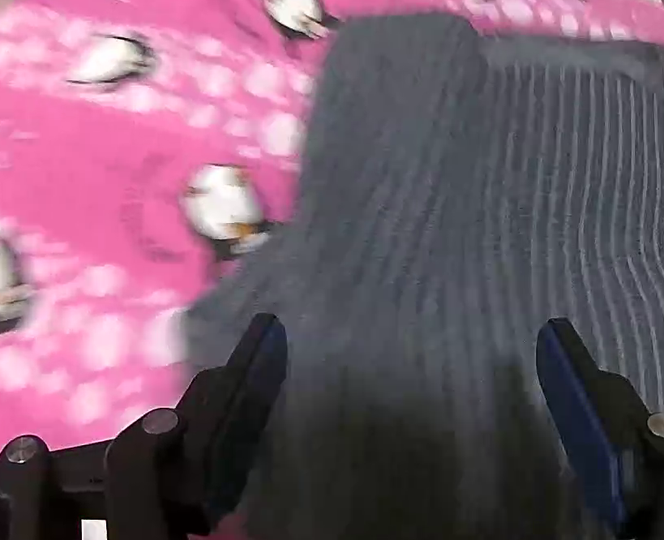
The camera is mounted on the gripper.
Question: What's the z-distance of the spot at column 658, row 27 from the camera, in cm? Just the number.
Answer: 28.2

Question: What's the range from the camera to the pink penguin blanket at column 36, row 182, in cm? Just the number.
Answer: 19.5

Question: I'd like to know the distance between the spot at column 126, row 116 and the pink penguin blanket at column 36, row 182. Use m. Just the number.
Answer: 0.054

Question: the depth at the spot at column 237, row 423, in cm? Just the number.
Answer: 8.7

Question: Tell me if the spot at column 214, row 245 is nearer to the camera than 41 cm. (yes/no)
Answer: yes

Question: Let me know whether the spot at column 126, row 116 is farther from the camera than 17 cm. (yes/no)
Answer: yes

